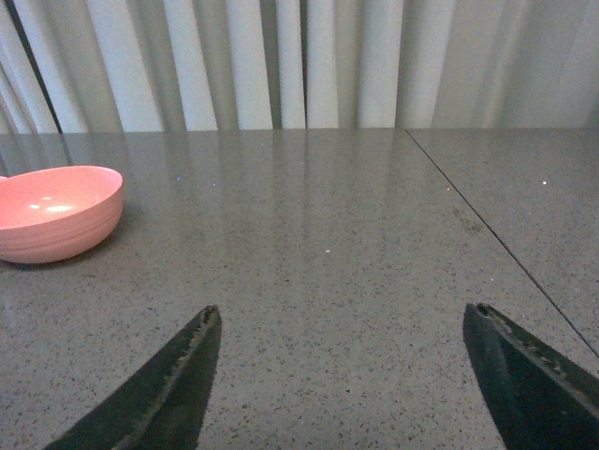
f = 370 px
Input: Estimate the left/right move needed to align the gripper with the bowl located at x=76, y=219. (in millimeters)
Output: left 189
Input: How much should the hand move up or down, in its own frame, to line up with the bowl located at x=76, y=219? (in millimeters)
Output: down 73
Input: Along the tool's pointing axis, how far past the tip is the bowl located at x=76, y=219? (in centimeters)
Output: 18.5
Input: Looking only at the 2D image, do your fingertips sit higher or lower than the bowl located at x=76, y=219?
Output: lower
